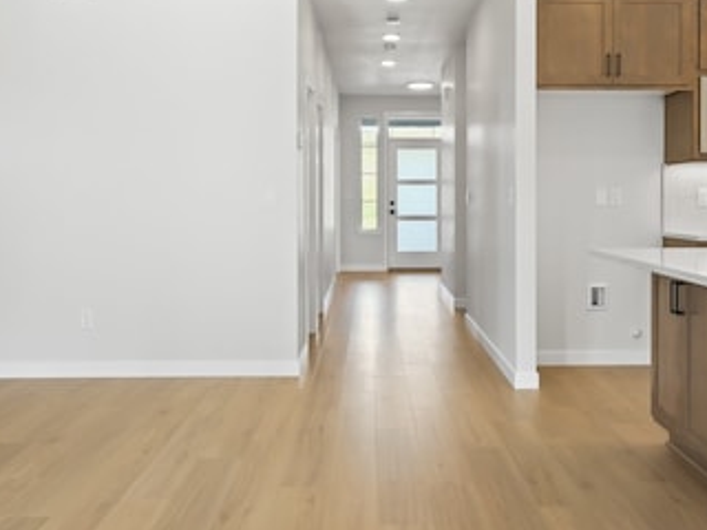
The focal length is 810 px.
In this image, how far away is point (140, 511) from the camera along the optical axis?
3.10 metres

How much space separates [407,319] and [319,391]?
302 cm

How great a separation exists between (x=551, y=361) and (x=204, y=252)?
2.47 meters

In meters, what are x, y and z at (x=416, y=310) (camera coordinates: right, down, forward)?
(0.67, 0.46, 8.44)

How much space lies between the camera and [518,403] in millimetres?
4560

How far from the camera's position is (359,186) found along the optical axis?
40.4 feet

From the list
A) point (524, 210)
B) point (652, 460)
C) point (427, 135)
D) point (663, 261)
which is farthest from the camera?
point (427, 135)

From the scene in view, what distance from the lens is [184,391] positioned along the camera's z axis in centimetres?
499

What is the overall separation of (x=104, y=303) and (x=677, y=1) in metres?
4.16

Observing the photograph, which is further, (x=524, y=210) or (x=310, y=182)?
(x=310, y=182)

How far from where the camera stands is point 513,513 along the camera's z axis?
2980 mm

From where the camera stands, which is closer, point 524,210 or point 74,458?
point 74,458

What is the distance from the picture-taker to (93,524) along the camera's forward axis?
2.98m

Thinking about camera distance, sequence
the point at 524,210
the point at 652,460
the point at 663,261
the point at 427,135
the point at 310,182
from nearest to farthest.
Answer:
the point at 663,261 → the point at 652,460 → the point at 524,210 → the point at 310,182 → the point at 427,135

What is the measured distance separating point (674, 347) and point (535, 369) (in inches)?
62.9

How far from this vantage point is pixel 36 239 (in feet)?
17.7

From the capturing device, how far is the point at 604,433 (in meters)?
3.94

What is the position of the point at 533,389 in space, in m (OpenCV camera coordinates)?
(1.08, 0.74, 4.84)

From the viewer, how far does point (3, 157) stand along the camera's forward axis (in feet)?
17.6

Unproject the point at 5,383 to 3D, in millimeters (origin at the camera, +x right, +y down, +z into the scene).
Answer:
(-2181, 734, 5288)

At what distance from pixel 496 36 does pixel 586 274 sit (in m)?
1.78

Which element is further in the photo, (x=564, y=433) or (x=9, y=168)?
(x=9, y=168)

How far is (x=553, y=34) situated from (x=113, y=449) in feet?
11.3
